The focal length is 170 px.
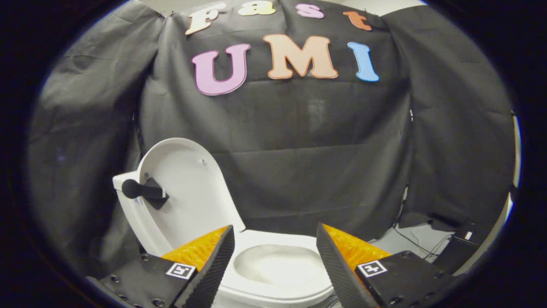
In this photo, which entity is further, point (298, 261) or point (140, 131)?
point (140, 131)

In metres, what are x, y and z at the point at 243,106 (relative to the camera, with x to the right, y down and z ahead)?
(-0.137, -0.249, 0.738)

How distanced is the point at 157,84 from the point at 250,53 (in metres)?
0.55

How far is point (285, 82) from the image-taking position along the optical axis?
705 mm

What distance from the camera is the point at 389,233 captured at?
791 millimetres

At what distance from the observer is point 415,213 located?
80.6cm

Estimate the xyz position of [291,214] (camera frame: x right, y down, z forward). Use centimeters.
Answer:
(8.9, 33.9, 77.1)

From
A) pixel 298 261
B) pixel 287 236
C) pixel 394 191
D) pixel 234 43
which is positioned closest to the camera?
pixel 298 261

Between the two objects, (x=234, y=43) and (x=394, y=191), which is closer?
(x=234, y=43)

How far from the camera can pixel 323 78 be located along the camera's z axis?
703 mm

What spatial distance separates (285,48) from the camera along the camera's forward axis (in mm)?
656

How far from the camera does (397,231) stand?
2.565 ft

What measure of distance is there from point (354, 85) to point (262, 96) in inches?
18.38

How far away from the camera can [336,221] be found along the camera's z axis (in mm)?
769

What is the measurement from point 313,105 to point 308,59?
0.27m

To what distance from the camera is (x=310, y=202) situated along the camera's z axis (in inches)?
30.51

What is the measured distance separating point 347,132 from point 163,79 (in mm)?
1040
